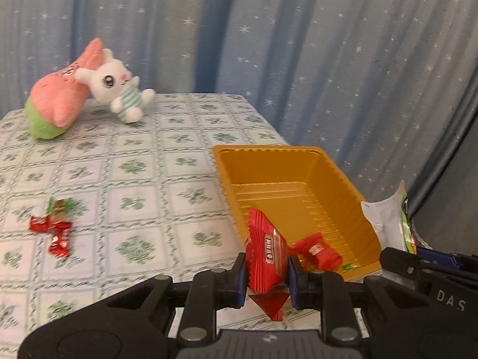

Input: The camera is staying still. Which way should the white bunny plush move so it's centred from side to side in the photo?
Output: right
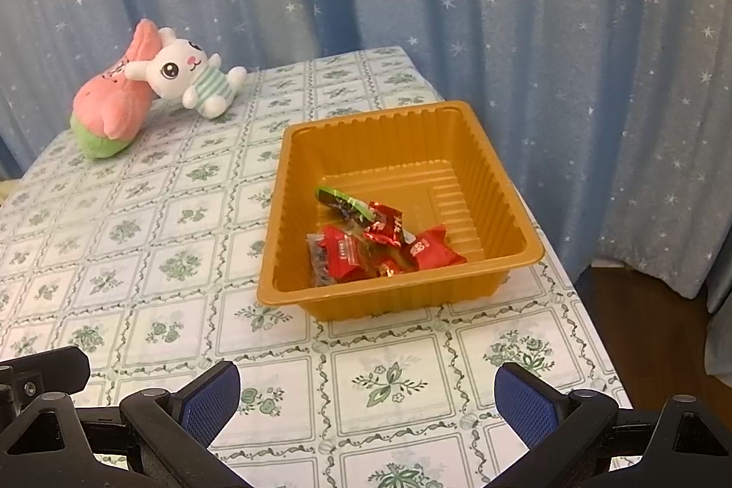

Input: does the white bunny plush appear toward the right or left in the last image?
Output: left
